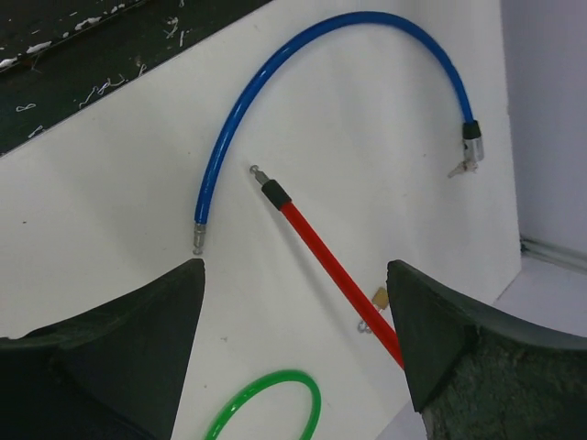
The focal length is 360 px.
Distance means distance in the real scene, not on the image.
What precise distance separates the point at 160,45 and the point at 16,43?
9.6 centimetres

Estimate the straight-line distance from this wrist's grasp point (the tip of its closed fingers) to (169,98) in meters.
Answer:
0.223

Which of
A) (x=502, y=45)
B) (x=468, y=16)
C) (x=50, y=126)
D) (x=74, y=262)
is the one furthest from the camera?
(x=502, y=45)

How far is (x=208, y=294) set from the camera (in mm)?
375

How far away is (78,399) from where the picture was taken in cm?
6.5

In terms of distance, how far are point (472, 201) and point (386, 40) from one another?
0.327 metres

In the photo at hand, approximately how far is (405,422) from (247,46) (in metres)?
0.694

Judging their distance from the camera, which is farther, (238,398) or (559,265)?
(559,265)

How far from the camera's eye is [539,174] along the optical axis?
697mm

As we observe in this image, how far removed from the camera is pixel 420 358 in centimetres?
10.9

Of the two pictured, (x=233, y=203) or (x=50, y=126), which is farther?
(x=233, y=203)

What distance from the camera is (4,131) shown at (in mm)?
258

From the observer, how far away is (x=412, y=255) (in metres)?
0.554

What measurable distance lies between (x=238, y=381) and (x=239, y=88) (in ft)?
1.094

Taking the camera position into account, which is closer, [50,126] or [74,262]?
[50,126]

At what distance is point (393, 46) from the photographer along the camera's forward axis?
0.415m

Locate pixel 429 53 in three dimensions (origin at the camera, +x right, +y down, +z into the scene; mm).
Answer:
(168, -216, 451)

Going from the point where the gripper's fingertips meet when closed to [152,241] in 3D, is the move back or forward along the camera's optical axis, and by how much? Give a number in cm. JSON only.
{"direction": "forward", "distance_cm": 17.8}

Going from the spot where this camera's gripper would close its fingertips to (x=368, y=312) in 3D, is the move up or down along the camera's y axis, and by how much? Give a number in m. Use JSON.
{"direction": "down", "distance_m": 0.046}

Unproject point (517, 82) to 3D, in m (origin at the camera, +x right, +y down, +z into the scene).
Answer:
(0.381, -0.245, 0.612)

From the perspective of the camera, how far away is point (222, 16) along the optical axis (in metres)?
0.310

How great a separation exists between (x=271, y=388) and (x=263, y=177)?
28.8 cm

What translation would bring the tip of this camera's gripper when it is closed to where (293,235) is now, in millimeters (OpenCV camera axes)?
(-3, -6, 265)

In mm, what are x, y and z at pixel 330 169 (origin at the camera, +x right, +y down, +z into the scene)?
(39, -64, 416)

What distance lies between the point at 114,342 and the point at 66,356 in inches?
0.64

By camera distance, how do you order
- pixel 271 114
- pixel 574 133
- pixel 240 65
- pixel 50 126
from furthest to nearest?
pixel 574 133 → pixel 271 114 → pixel 240 65 → pixel 50 126

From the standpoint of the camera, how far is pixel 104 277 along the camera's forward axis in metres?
0.312
